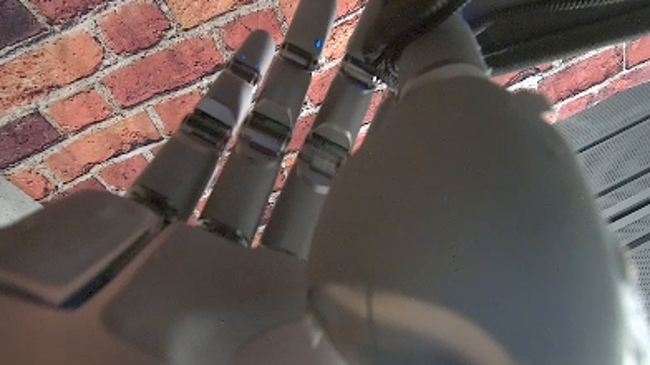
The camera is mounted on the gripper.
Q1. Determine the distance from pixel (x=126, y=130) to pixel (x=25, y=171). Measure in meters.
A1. Just about 0.178m.

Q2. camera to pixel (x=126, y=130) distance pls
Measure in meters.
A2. Close to 0.595m.

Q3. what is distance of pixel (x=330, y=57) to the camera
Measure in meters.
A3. I'd estimate 0.605m.

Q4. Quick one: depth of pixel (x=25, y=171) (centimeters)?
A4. Estimated at 59.0cm.

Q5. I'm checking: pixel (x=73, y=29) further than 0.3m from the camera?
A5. yes

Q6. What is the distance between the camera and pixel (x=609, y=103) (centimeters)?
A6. Pixel (x=609, y=103) sits about 158.4cm away.

